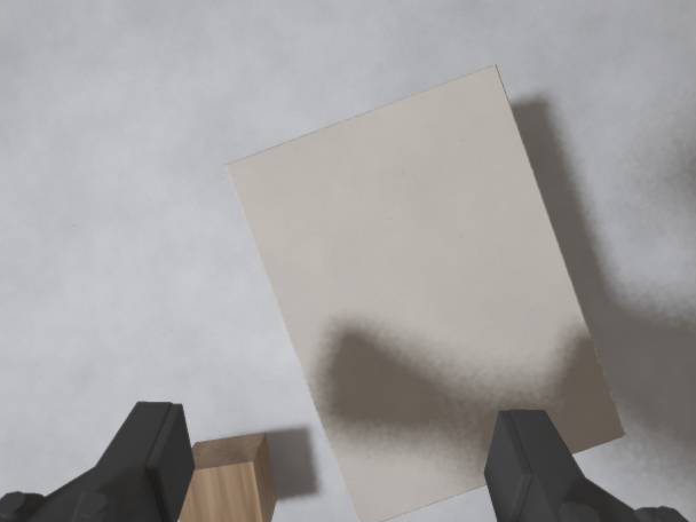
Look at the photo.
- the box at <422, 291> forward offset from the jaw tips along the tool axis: 7.2 centimetres
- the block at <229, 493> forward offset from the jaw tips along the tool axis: 5.8 centimetres
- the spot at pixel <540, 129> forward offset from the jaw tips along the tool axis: 17.5 centimetres
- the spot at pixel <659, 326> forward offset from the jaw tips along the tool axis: 12.7 centimetres
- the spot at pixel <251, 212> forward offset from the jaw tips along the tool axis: 8.6 centimetres
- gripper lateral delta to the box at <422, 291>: 3.0 centimetres to the right
